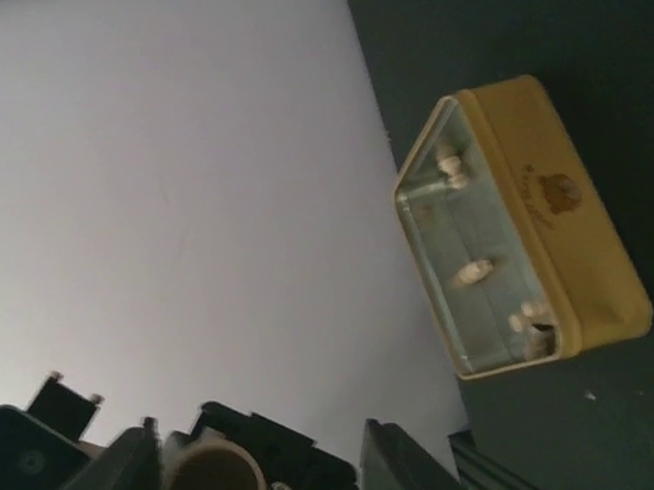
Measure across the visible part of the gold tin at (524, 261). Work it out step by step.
True span: about 17.2 cm
Endpoints: (461, 91), (560, 357)
Span in the image = sqrt((560 - 461)^2 + (357 - 91)^2) = 284 px
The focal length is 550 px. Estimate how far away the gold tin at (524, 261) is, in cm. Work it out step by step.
Distance from the camera = focal length * true span / span in the image = 550 * 17.2 / 284 = 33.3 cm
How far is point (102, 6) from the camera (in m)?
0.72
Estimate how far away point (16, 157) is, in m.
0.71
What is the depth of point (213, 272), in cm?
70.7
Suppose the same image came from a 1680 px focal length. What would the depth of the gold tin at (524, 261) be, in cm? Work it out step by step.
Distance from the camera = focal length * true span / span in the image = 1680 * 17.2 / 284 = 101.7 cm
